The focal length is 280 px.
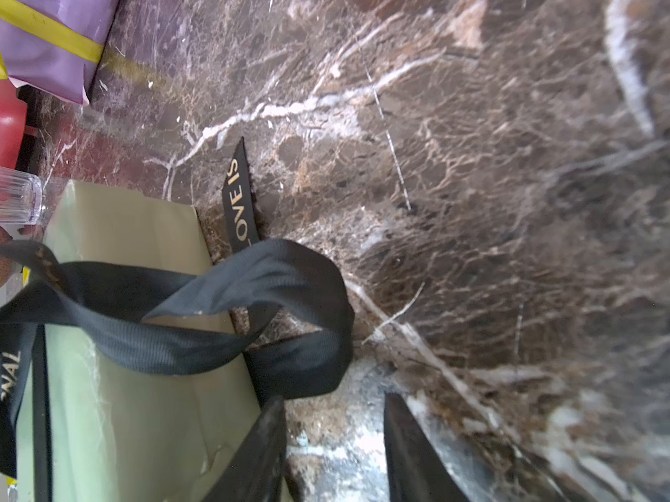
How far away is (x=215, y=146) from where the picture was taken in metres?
0.17

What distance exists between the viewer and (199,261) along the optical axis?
6.46 inches

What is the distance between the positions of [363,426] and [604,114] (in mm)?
125

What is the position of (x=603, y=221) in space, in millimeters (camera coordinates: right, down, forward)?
(73, -8, 77)

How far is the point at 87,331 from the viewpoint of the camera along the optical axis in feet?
0.33

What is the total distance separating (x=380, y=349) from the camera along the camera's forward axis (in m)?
0.11

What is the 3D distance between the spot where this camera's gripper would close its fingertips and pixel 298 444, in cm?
5.4

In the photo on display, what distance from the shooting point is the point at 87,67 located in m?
0.28

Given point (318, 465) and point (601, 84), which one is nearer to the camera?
point (601, 84)

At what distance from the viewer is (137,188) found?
230 millimetres

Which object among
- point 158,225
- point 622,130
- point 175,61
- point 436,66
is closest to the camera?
point 622,130

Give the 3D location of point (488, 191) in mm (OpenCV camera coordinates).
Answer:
(50, -18, 92)

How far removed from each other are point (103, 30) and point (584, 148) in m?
0.38

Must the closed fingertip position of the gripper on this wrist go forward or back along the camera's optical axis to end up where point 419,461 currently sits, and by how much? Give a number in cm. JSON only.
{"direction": "back", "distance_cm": 2.9}

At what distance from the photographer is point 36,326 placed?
0.438 ft

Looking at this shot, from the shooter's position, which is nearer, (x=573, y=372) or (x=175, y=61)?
(x=573, y=372)

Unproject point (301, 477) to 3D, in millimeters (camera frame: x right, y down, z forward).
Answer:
(-16, 98, 131)

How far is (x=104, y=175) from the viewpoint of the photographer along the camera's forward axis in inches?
10.66

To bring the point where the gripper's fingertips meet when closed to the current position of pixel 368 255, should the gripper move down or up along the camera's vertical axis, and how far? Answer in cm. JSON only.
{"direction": "up", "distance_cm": 4.8}

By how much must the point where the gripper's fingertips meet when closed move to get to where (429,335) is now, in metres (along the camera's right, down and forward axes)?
(0.034, -0.022, 0.006)

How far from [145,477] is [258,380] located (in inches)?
2.12

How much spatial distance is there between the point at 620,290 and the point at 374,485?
10.4 centimetres

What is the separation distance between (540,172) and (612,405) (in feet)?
0.20

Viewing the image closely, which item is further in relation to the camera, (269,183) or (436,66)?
(269,183)

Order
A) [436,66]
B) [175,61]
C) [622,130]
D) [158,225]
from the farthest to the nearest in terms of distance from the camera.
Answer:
[175,61] > [158,225] > [436,66] > [622,130]

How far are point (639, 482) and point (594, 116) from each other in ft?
0.30

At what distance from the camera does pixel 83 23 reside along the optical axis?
253mm
